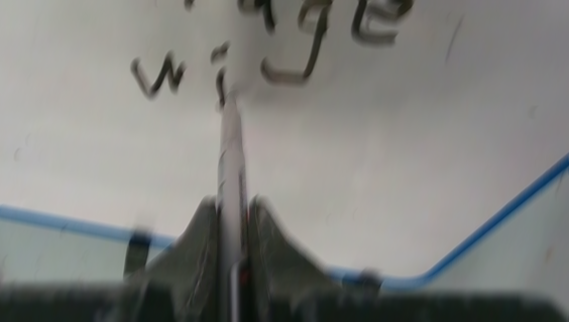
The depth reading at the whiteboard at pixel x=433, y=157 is 213 millimetres.
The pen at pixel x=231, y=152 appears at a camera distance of 153 millimetres.
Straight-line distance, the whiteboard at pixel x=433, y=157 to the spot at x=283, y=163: 71 millimetres.
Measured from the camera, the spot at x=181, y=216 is 253 millimetres away.
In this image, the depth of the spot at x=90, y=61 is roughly 167 millimetres.
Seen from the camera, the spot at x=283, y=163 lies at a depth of 217 millimetres.
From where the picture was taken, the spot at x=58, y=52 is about 163 millimetres away.
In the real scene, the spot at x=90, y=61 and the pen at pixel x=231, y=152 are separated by 71 millimetres, point to point.
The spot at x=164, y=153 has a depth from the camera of 210 millimetres.
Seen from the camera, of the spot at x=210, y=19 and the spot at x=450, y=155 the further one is the spot at x=450, y=155.
